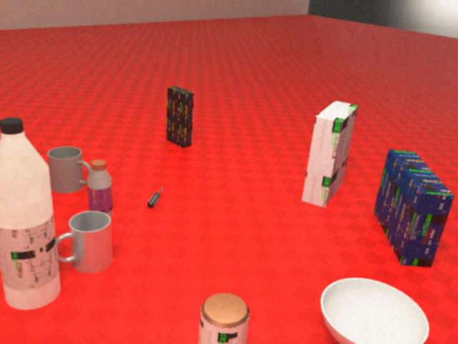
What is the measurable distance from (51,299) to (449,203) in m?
0.751

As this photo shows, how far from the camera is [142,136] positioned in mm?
1482

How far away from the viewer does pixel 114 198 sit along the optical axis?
1.097m

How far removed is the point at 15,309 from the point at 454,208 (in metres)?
1.054

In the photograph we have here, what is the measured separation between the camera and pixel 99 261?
2.742ft

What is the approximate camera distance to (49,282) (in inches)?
29.37

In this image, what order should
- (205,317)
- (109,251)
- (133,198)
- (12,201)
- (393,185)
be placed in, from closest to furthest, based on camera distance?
(205,317)
(12,201)
(109,251)
(393,185)
(133,198)

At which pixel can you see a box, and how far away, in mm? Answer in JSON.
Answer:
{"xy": [411, 208], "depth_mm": 911}

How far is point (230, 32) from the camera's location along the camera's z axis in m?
3.760

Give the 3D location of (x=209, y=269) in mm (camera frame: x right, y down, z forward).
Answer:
(-38, 188, 879)

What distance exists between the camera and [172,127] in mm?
1430

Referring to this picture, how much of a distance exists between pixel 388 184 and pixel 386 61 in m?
2.332

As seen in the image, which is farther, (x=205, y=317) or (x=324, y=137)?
(x=324, y=137)

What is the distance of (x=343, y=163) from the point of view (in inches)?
47.41

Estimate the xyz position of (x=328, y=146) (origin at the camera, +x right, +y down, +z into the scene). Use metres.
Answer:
(0.237, -0.061, 1.080)

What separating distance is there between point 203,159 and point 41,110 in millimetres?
692

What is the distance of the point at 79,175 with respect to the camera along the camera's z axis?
3.636 ft

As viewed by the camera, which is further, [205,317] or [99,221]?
[99,221]
